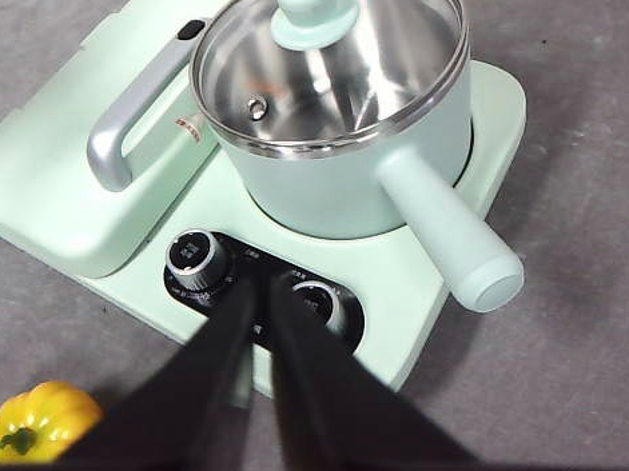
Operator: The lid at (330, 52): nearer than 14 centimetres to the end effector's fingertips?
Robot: Nope.
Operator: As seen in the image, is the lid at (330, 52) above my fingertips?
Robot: Yep.
